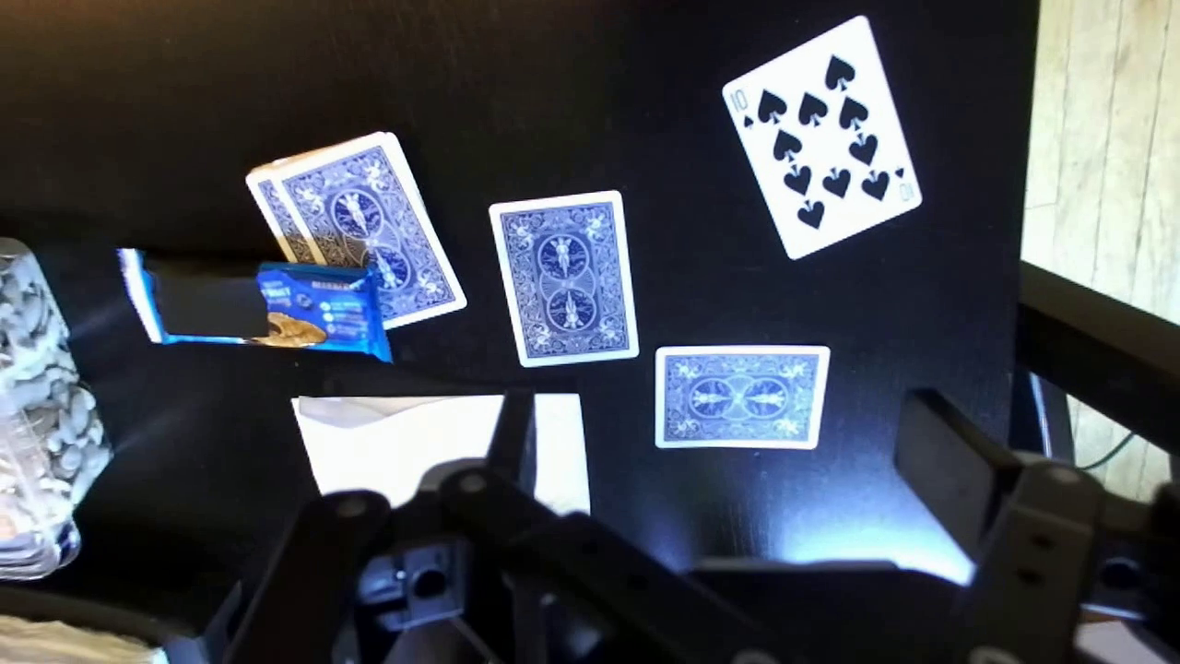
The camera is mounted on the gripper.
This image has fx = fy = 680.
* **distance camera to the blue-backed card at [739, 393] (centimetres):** 36.9
